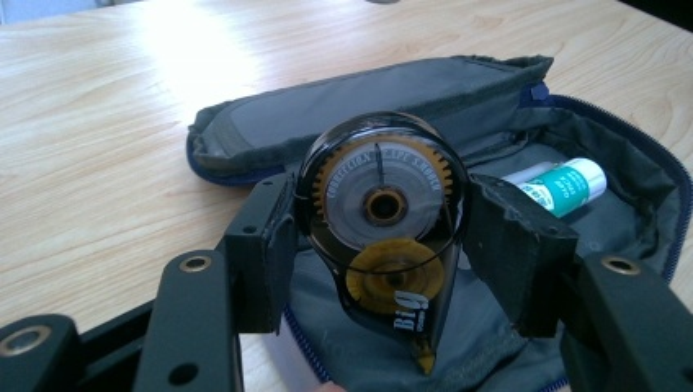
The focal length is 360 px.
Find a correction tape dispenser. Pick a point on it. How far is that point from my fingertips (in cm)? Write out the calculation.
Where the fingertips would meet: at (378, 202), depth ≈ 11.2 cm
Correction tape dispenser: at (384, 221), depth ≈ 9.8 cm
Forward = object depth − fingertip depth = 9.8 − 11.2 = -1.4 cm
Right of the fingertips ≈ 0.1 cm
Down from the fingertips ≈ 0.5 cm
Distance = √(forward² + right² + down²) = √((-1.4)² + 0.1² + 0.5²) = 1.5 cm
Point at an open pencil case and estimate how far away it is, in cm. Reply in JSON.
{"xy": [525, 361], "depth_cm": 13.7}
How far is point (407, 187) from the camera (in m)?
0.095
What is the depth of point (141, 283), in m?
0.167
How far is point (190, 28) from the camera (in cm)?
31.0
